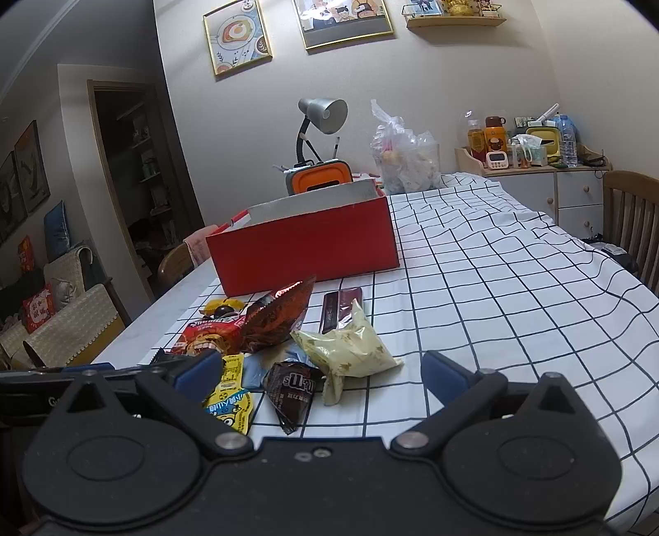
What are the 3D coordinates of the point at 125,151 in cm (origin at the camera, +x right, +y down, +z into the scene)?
(-226.8, -147.9, 277.4)

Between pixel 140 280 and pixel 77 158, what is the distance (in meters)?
1.10

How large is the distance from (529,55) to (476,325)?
1.41 meters

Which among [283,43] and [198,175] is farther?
[198,175]

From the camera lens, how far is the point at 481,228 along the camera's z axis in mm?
485

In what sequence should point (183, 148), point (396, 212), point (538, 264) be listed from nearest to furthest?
point (538, 264)
point (396, 212)
point (183, 148)

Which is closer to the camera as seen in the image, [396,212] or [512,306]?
[512,306]

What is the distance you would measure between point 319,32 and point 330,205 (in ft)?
3.24

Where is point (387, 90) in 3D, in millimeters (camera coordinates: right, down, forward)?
(267, -788, 1083)

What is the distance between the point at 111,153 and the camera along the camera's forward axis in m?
2.66

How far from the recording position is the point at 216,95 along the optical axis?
1.20 metres

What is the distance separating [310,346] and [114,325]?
6.672 feet

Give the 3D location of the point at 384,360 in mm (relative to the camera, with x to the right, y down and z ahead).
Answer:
(50, 65, 238)

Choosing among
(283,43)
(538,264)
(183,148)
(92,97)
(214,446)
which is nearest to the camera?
(214,446)

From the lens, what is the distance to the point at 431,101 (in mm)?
1062

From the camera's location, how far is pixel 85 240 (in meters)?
1.70

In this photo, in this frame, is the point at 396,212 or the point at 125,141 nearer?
the point at 396,212

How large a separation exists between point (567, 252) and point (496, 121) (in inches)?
31.36

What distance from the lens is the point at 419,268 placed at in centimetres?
42.3

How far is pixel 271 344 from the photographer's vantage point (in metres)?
0.29

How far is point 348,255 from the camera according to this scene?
0.44m

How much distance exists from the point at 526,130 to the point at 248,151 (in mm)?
1210

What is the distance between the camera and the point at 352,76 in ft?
3.56
